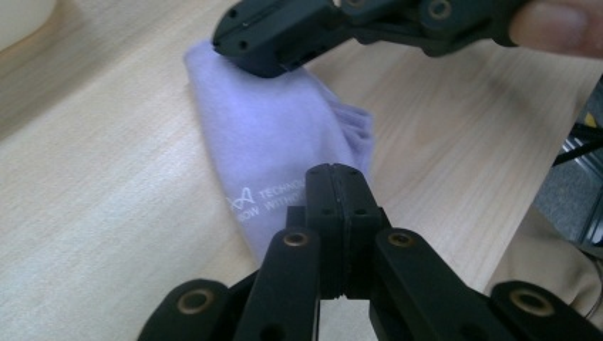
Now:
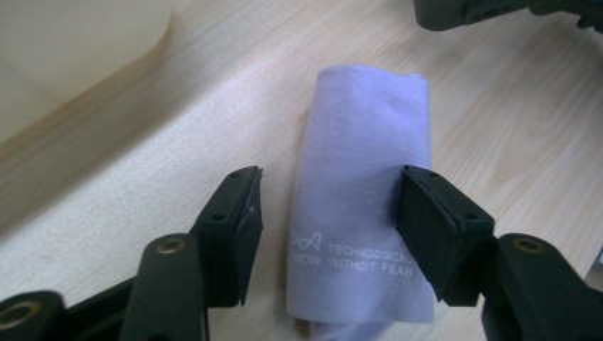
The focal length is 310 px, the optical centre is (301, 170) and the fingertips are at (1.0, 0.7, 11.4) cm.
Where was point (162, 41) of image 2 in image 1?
[50, 24]
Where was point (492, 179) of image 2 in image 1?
[413, 142]
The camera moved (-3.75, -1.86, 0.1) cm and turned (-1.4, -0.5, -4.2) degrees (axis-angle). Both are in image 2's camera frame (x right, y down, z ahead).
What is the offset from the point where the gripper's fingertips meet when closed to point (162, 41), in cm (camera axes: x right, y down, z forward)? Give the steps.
Same point in image 1: (50, 24)
Lens distortion: small
Without the rotation = (50, 24) rotated by (1.4, 0.5, 4.2) degrees = (63, -2)
Shift in x = 63 - 162 = -99 px
Pixels from centre = 63 - 301 = -238 px
Depth = (focal length · move right - pixels from centre · move ahead) / shift = (310 · (-3.75) - (-238) · 0.1) / (-99) = (-1162.5 - (-23.8)) / (-99) = -1138.7 / (-99) = 11.5 cm
Right of the camera = (x - centre x) · depth / focal length = (162 - 301) · 11.5 / 310 = -5.2 cm
Down from the camera = (y - centre y) · depth / focal length = (41 - 170) · 11.5 / 310 = -4.8 cm
Offset = (right, down, depth) - fingertips = (-5.2, -4.8, 11.5) - (1.0, 0.7, 11.4) = (-6.2, -5.5, 0.1) cm
Between the fingers? no
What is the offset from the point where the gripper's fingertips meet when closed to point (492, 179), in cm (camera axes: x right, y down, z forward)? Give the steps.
Same point in image 1: (413, 142)
Lens distortion: small
Without the rotation = (413, 142) rotated by (1.4, 0.5, 4.2) degrees = (418, 143)
Shift in x = 418 - 492 = -74 px
Pixels from centre = 418 - 301 = 117 px
Depth = (focal length · move right - pixels from centre · move ahead) / shift = (310 · (-3.75) - 117 · 0.1) / (-74) = (-1162.5 - 11.7) / (-74) = -1174.2 / (-74) = 15.9 cm
Right of the camera = (x - centre x) · depth / focal length = (492 - 301) · 15.9 / 310 = 9.8 cm
Down from the camera = (y - centre y) · depth / focal length = (179 - 170) · 15.9 / 310 = 0.5 cm
Offset = (right, down, depth) - fingertips = (9.8, 0.5, 15.9) - (1.0, 0.7, 11.4) = (8.8, -0.2, 4.5) cm
Between the fingers? no
